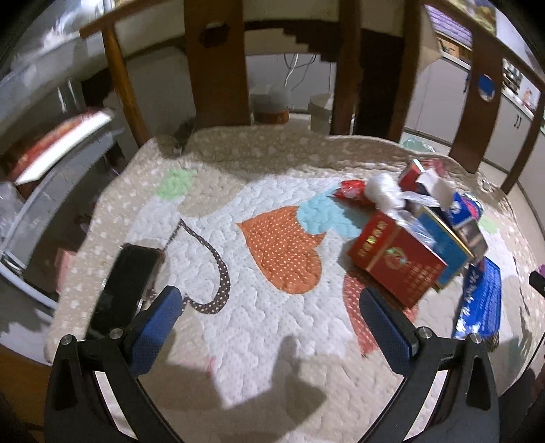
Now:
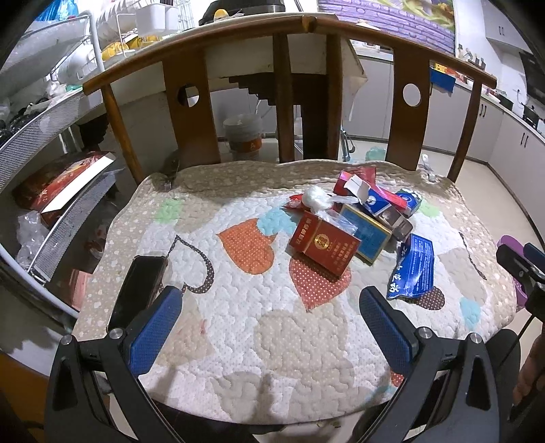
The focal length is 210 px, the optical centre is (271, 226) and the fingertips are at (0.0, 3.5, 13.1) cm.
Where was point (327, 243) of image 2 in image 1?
[403, 262]
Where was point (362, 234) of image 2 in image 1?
[439, 251]
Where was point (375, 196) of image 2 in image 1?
[460, 203]
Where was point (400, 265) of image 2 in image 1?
[470, 297]
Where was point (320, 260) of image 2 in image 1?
[388, 284]
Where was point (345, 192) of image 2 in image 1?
[417, 189]
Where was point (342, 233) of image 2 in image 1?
[424, 250]
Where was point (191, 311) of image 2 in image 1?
[194, 339]
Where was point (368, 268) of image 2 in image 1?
[435, 295]
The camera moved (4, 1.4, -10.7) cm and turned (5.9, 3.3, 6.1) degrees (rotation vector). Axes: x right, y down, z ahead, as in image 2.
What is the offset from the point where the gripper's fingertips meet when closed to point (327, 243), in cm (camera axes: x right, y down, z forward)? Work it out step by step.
In image 1: (403, 262)
Lens distortion: too large to triangulate
Depth by eye ≈ 27.4 cm
Right of the camera ≈ 7.6 cm
Down from the camera ≈ 2.3 cm
Offset = (right, down, depth) - fingertips = (7.6, 2.3, 27.4) - (0.0, 3.5, 13.1) = (7.6, -1.2, 14.3) cm
Between the fingers? no
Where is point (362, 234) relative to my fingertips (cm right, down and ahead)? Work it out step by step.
In image 1: (439, 251)
Lens distortion: too large to triangulate
Depth by eye ≈ 28.4 cm
Right of the camera ≈ 13.3 cm
Down from the camera ≈ 1.1 cm
Offset = (right, down, depth) - fingertips = (13.3, 1.1, 28.4) - (0.0, 3.5, 13.1) = (13.3, -2.4, 15.3) cm
Between the fingers? no
